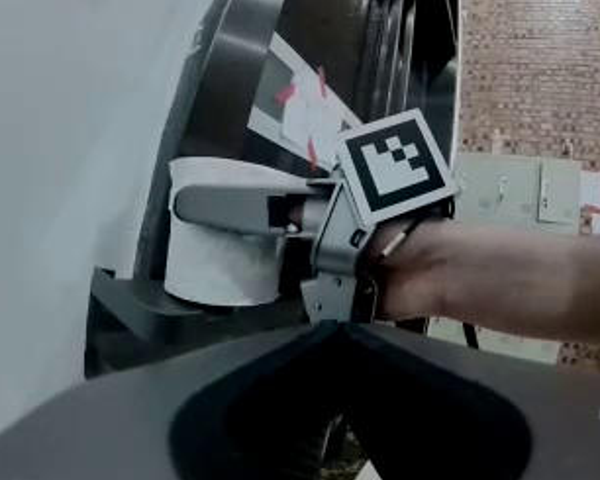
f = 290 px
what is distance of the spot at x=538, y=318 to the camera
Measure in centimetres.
Roughly 14 cm

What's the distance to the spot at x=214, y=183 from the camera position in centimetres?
Roughly 17 cm

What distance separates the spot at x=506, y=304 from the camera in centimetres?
Roughly 15 cm

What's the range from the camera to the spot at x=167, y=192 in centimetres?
Roughly 19 cm

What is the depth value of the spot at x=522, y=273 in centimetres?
Roughly 14 cm

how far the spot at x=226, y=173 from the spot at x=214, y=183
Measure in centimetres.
Roughly 1 cm

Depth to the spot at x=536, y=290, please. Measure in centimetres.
Roughly 14 cm

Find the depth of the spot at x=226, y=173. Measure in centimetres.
Roughly 17 cm

